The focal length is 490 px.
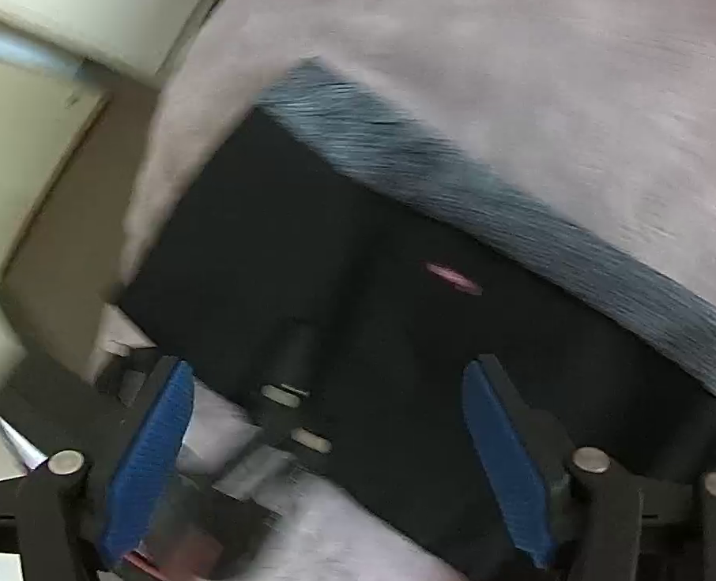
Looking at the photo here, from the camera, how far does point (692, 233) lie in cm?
19.6

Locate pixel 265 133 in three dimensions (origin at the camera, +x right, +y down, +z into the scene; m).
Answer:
(-0.055, -0.094, 0.276)

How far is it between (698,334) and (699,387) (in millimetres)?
27

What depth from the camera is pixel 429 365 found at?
25.2 cm

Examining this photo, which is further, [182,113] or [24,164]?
[24,164]

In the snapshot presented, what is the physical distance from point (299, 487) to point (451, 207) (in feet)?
0.614

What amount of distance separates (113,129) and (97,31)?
1.192ft

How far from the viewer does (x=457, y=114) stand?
0.807 ft

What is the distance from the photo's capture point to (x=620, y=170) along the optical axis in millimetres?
211

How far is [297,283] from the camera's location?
262mm

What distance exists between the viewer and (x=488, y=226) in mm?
239

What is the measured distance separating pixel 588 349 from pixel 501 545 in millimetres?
111

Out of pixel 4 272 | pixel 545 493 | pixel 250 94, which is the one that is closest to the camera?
pixel 545 493

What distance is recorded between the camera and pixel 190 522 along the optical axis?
0.550 ft

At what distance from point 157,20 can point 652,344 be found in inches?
46.38

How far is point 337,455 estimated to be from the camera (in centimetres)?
26.4

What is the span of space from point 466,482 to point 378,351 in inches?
3.42

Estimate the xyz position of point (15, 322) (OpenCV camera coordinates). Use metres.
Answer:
(-1.094, 0.133, 1.285)

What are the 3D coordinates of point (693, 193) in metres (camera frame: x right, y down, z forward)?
(0.167, -0.043, 0.195)

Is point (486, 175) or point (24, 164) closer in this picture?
point (486, 175)

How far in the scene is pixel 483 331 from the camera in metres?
0.241

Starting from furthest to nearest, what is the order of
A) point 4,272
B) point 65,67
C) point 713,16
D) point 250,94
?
point 4,272 → point 65,67 → point 250,94 → point 713,16

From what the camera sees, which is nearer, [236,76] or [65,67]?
[236,76]
